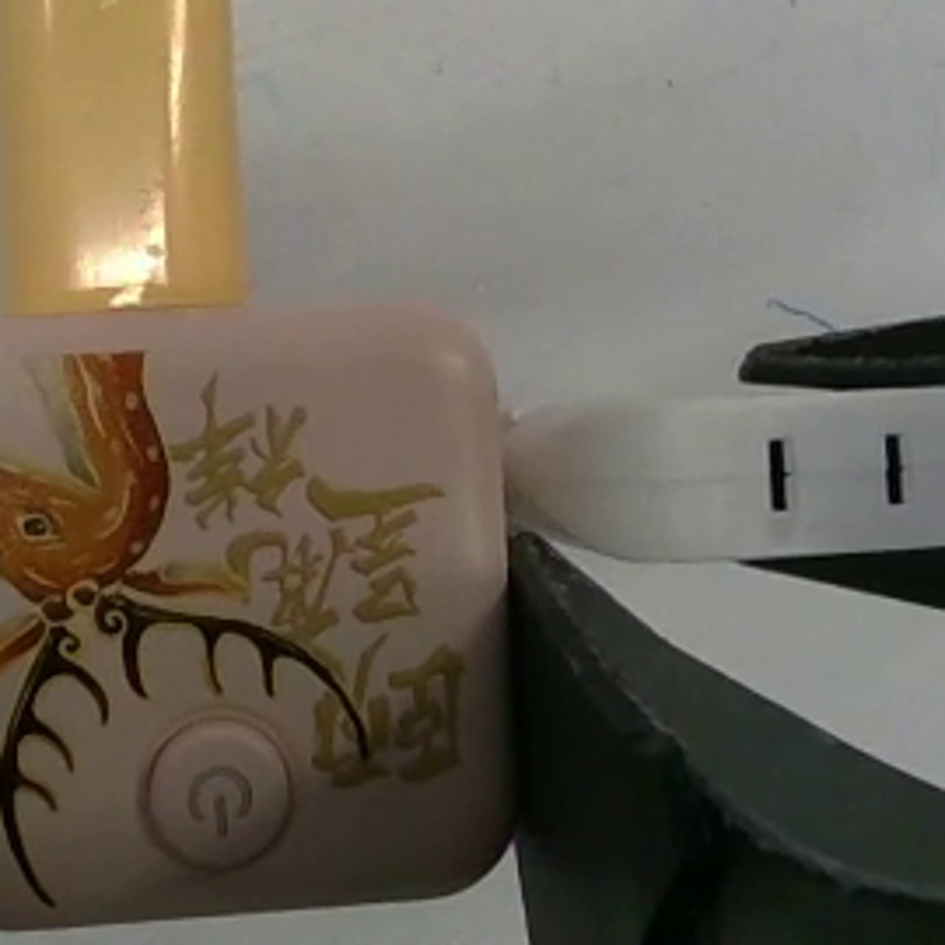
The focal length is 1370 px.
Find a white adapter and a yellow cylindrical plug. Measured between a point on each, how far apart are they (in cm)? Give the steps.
White adapter: pixel (778, 474), depth ≈ 13.0 cm
Yellow cylindrical plug: pixel (110, 71), depth ≈ 13.6 cm
Offset across the image ≈ 7.6 cm
Depth offset = 13.6 - 13.0 = 0.6 cm
Distance = √(offset across the image² + depth offset²) = √(7.6² + 0.6²) = 7.6 cm
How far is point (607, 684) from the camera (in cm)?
9.9
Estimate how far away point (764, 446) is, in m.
0.130
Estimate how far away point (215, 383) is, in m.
0.121
